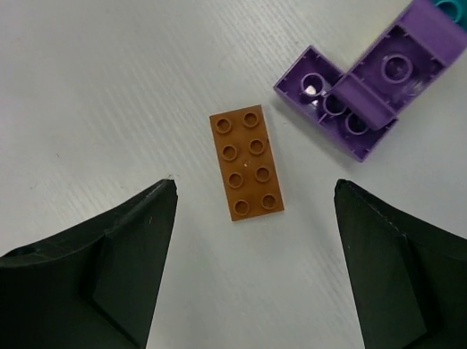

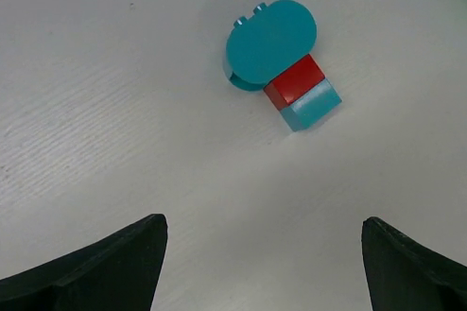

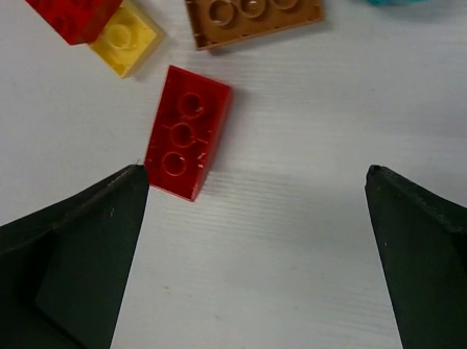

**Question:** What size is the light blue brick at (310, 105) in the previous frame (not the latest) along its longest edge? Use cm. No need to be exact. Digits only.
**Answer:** 4

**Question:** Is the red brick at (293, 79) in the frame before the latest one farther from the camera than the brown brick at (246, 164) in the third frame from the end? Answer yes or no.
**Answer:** Yes

